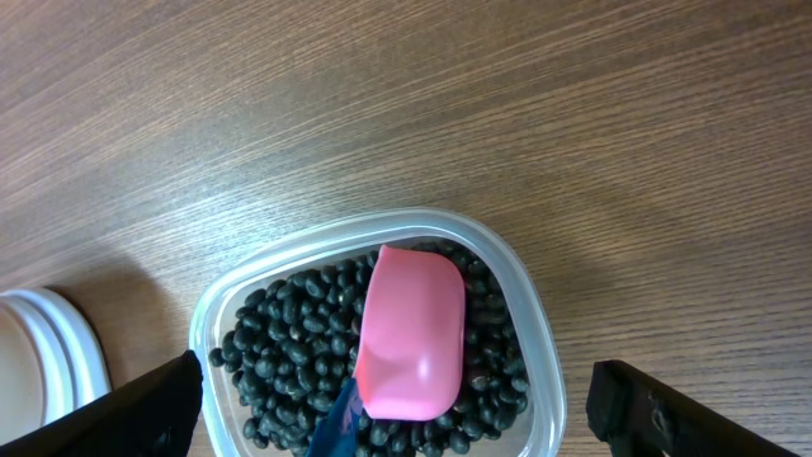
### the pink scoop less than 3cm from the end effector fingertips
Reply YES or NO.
NO.

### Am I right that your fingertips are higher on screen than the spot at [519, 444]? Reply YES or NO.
YES.

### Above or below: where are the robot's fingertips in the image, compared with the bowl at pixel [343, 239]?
In the image, the robot's fingertips are below the bowl at pixel [343, 239].

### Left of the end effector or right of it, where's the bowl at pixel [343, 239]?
Left for the bowl at pixel [343, 239].

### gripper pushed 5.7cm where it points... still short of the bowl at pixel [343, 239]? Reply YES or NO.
YES.

